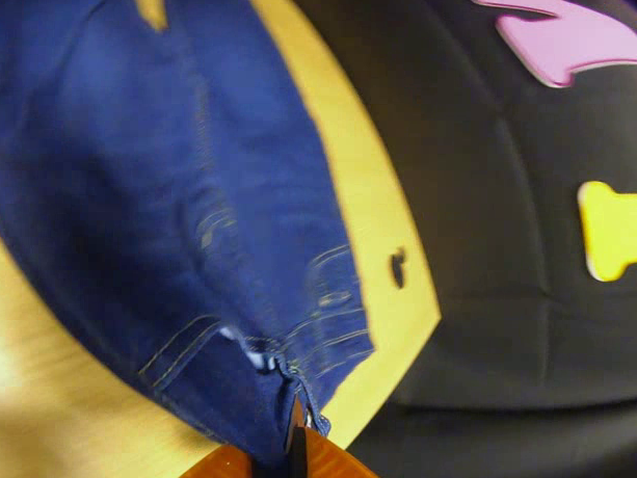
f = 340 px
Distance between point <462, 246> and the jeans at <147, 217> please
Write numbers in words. Forty-seven centimetres.
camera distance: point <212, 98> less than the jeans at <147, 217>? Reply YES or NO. NO.
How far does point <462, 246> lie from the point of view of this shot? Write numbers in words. Fifty-one centimetres.
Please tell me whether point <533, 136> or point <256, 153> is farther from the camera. Point <533, 136>.
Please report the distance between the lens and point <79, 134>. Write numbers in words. Fourteen centimetres.
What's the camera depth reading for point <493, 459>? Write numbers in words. Forty centimetres.
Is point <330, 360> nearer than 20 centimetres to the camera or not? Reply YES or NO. NO.
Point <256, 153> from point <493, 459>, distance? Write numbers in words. Sixty-four centimetres.
